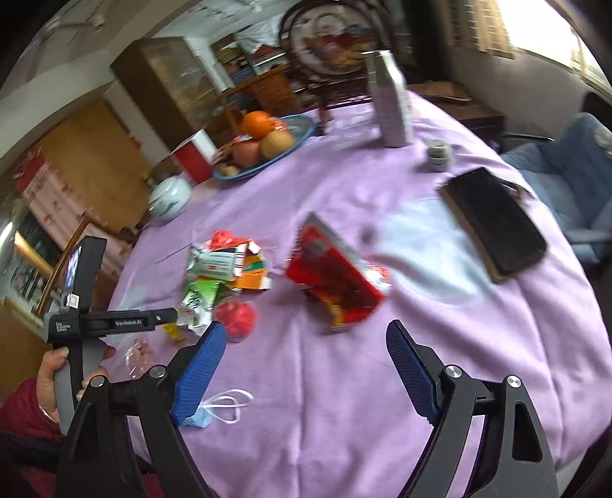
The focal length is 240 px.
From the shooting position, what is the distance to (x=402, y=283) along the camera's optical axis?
0.235m

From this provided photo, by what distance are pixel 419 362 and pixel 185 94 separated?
3.819 meters

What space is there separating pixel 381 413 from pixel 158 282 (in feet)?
1.527

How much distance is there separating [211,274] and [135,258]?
0.447 m

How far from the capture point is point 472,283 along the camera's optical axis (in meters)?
0.201

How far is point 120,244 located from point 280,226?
2048 millimetres

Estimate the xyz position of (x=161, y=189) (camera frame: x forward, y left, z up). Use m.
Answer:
(0.548, 0.411, 0.204)

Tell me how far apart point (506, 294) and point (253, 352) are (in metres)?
0.287

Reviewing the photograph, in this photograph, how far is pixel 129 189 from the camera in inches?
70.76

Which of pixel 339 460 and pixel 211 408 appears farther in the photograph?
pixel 211 408

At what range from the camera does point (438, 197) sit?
0.284 metres

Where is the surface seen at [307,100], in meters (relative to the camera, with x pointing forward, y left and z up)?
(2.253, 0.007, 1.848)

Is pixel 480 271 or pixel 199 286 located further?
pixel 199 286

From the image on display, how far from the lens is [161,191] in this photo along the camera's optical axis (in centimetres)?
54.3

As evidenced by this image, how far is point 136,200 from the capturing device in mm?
1893

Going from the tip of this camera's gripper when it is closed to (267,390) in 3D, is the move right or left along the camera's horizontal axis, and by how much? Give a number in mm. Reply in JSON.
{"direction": "left", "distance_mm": 44}

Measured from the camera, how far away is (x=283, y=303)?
0.279m

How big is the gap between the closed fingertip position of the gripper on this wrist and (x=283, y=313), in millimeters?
147

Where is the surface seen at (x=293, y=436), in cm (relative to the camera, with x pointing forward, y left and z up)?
(17.9, 1.4, -16.6)

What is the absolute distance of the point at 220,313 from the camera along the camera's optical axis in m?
0.273

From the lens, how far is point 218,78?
10.620 feet

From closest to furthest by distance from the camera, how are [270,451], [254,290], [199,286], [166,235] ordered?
[270,451]
[199,286]
[254,290]
[166,235]

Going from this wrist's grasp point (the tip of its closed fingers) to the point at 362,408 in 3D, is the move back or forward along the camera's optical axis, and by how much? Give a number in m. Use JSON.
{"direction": "forward", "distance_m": 0.048}

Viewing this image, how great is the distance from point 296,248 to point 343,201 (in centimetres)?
15.0

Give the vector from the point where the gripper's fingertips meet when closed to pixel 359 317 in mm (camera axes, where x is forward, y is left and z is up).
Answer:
(91, -49, -18)

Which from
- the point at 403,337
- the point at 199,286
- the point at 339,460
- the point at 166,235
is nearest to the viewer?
the point at 403,337

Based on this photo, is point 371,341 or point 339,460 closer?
point 339,460
